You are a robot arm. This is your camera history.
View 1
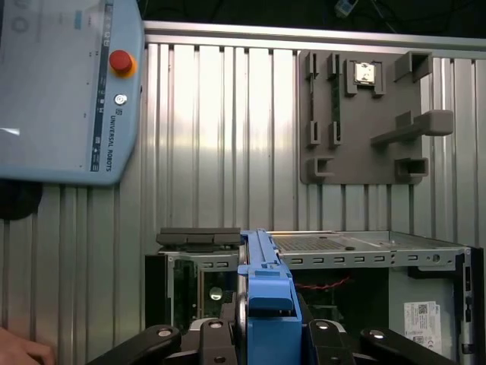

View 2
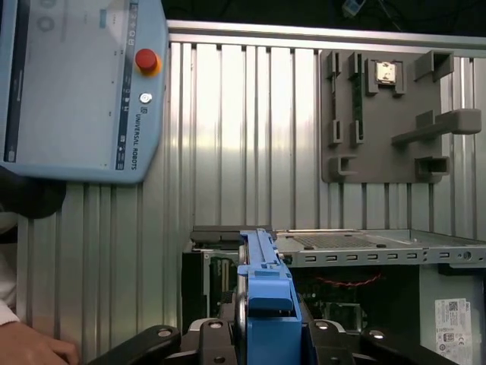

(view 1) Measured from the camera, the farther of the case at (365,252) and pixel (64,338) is pixel (64,338).
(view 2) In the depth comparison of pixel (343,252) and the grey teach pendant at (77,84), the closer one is pixel (343,252).
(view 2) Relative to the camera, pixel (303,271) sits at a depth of 33.0cm.
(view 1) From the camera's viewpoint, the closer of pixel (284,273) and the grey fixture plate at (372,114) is pixel (284,273).
